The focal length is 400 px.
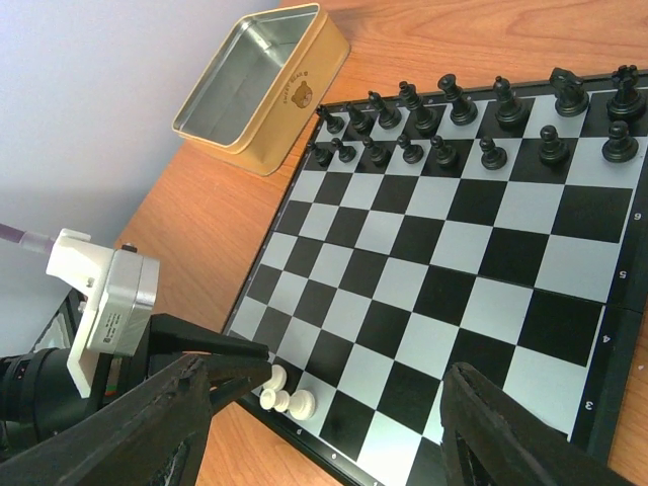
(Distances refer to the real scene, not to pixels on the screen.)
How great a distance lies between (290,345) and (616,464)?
19.8 cm

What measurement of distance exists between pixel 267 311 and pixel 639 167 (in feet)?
0.857

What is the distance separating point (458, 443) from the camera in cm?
8.5

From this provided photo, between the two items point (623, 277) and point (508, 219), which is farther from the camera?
point (508, 219)

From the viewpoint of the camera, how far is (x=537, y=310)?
20.6 cm

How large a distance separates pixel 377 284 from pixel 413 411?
85 millimetres

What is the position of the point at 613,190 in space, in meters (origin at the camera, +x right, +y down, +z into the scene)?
(0.153, -0.027, 0.208)

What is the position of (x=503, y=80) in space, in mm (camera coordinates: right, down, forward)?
(109, -97, 237)

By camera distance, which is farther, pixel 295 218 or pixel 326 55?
pixel 326 55

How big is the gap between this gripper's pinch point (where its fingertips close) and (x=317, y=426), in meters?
0.182

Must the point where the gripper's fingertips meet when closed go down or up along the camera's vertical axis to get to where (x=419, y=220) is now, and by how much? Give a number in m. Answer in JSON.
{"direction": "up", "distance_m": 0.047}

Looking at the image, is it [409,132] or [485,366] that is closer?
[485,366]

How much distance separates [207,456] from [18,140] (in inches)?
19.35

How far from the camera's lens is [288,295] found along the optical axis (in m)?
0.319

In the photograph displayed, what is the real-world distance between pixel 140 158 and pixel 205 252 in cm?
28.2

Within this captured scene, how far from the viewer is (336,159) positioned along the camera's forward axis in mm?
352

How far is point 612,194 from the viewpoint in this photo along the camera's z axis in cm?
20.7

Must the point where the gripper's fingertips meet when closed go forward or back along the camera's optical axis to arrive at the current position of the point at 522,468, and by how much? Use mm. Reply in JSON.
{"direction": "back", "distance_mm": 38}

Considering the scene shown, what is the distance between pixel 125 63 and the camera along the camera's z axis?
568 millimetres

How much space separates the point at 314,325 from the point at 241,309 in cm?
8.6

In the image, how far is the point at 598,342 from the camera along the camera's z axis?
185 millimetres

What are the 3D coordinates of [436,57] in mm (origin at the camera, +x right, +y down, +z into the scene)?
(102, -165, 352)

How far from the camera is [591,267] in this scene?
0.199 m

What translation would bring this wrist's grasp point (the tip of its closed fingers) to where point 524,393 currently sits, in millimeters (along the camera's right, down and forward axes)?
(98, 43, 99)

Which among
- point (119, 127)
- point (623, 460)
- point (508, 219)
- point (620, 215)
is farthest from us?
point (119, 127)

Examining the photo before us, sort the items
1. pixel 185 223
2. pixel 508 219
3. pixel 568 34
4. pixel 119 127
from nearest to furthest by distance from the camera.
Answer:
pixel 508 219 → pixel 568 34 → pixel 185 223 → pixel 119 127

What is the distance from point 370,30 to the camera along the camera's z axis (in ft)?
1.415
